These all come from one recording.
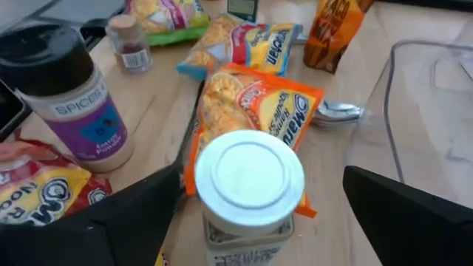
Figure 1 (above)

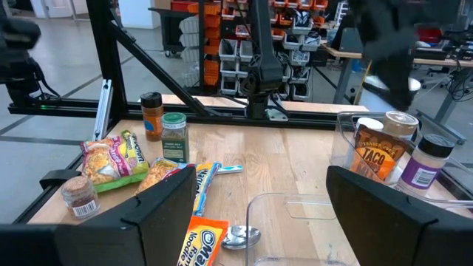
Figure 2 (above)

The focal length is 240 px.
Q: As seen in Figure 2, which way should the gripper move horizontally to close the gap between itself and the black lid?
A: Right
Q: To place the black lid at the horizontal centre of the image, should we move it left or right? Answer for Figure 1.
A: Right
